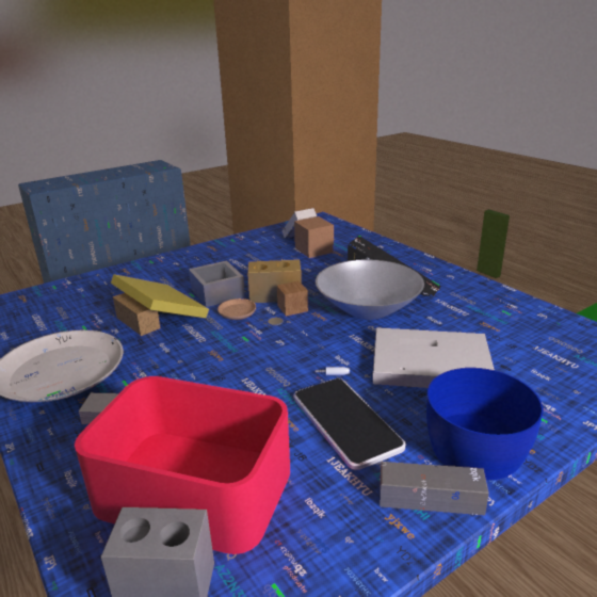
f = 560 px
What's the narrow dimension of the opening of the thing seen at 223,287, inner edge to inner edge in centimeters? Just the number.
5.4

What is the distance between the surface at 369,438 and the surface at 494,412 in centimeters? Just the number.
14.5

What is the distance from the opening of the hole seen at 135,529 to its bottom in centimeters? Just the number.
0.9

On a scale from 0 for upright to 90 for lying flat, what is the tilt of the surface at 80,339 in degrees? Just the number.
54

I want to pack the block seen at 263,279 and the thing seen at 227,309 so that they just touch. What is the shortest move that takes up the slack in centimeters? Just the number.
0.6

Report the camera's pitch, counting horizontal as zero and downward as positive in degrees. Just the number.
27

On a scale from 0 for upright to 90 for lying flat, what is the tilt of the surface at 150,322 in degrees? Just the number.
0

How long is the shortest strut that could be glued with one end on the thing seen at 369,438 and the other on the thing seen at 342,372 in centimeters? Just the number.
1.3

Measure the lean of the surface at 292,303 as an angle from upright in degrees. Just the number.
0

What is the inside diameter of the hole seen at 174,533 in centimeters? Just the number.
2.3

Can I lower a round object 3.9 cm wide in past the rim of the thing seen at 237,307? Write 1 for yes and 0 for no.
1

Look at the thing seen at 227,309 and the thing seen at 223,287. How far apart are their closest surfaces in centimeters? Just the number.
1.3

